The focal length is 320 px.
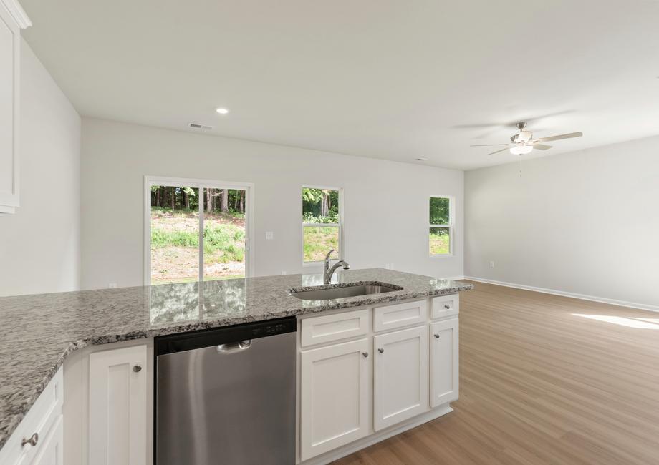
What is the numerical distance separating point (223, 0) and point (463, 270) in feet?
24.3

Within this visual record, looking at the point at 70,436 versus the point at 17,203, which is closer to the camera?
the point at 70,436

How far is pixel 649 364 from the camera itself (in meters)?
2.94

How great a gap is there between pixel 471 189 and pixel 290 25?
6.47 m

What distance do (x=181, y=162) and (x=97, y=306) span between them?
11.2 feet

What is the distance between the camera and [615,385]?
2555 mm

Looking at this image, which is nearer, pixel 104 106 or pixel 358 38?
pixel 358 38

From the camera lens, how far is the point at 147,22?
211 centimetres

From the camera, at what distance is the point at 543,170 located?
239 inches

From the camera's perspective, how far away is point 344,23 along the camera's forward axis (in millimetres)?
2113

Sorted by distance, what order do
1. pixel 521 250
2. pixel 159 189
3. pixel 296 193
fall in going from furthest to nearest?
pixel 521 250
pixel 296 193
pixel 159 189

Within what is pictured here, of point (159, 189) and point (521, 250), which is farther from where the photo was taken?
point (521, 250)

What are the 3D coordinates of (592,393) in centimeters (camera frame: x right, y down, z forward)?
(203, 124, 244)

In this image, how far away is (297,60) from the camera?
2.58 meters

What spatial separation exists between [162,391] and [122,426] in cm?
17

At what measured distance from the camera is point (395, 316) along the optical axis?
1847 mm

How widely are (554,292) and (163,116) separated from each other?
7.08 meters

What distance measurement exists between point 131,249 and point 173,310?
333 centimetres

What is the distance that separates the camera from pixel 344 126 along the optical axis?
425cm

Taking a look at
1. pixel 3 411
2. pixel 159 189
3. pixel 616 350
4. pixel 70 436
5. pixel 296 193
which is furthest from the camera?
pixel 296 193

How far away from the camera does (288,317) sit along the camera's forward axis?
1501mm

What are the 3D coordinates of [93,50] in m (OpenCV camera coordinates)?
(-1.83, -1.41, 2.45)

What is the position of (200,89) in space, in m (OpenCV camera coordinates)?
(-1.27, -1.41, 3.10)
